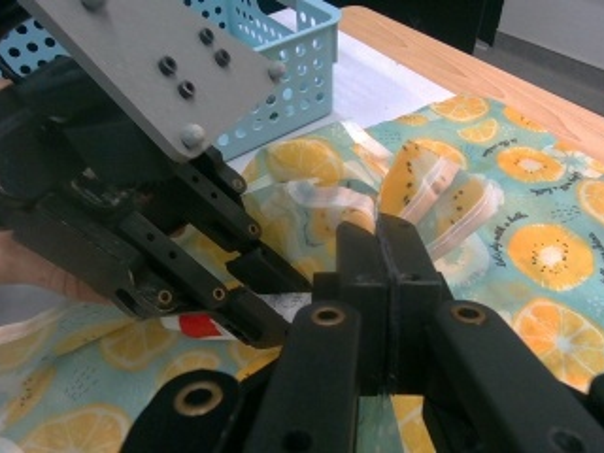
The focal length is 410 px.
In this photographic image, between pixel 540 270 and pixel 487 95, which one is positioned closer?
pixel 540 270

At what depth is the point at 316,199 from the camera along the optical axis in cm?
16.6

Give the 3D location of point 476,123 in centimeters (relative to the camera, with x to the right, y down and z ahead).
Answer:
(14.0, -8.2, 31.7)

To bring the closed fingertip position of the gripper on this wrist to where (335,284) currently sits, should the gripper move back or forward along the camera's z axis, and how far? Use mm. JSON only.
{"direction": "back", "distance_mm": 23}

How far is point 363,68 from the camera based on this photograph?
0.411m

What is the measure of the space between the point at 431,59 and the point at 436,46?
0.114ft

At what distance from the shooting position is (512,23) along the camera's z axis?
158.9 centimetres

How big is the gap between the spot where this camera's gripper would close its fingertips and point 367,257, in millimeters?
19

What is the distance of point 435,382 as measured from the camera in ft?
0.244

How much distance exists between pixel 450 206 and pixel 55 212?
0.434ft

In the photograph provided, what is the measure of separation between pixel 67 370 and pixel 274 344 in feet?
0.402

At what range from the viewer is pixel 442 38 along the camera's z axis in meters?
1.340

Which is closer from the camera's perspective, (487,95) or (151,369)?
(151,369)

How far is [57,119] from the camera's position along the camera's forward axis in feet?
0.395

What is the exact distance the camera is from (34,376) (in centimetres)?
23.0

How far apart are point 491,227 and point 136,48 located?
0.225m

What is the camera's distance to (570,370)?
0.192m

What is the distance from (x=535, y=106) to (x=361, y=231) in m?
0.347

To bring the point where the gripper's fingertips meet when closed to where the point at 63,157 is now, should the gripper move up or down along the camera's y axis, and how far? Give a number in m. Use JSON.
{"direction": "up", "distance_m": 0.028}

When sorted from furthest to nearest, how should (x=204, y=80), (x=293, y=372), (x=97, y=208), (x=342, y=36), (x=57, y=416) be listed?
(x=342, y=36) → (x=57, y=416) → (x=97, y=208) → (x=204, y=80) → (x=293, y=372)

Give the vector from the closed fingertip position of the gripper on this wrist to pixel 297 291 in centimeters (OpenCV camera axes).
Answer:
(-2.0, 2.4, 8.2)

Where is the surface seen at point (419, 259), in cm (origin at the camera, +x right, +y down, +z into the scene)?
(2.6, 0.7, 8.8)

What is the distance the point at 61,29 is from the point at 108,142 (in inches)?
1.29

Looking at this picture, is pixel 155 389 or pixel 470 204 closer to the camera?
pixel 470 204

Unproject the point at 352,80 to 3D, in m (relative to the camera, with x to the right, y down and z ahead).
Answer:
(0.050, -0.143, 0.398)

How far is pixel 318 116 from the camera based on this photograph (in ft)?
1.162

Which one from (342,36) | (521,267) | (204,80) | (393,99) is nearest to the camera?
(204,80)
